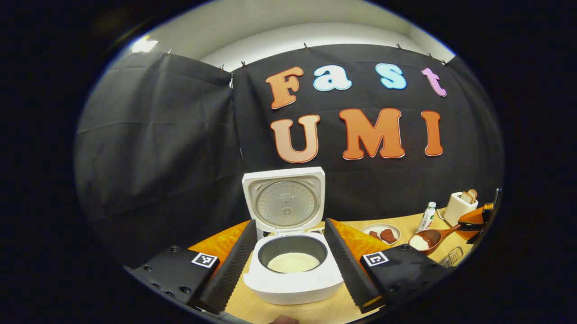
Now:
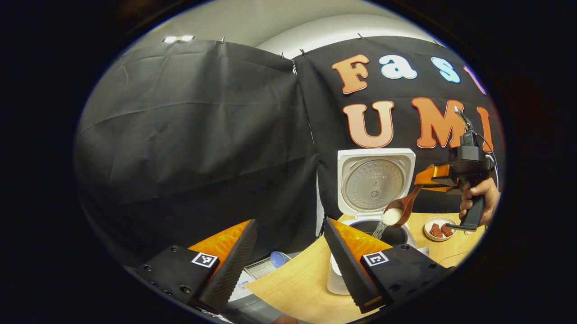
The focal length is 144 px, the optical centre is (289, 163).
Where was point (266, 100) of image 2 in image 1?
[194, 118]
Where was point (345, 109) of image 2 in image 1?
[272, 124]
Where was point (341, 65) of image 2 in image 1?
[275, 78]
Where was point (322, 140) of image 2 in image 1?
[251, 156]
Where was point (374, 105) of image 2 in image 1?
[300, 120]
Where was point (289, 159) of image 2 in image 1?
[216, 177]
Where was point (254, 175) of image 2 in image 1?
[182, 195]
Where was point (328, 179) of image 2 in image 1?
hidden
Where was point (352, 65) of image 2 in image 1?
[286, 78]
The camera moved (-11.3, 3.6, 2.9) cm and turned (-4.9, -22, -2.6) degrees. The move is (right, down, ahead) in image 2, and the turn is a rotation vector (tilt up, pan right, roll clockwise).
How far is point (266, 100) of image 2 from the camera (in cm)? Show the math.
In image 1: (194, 118)
Lens distortion: too large to triangulate
Estimated depth ≈ 74.6 cm
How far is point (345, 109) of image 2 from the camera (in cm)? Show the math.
In image 1: (272, 124)
Lens distortion: too large to triangulate
Estimated depth ≈ 81.1 cm
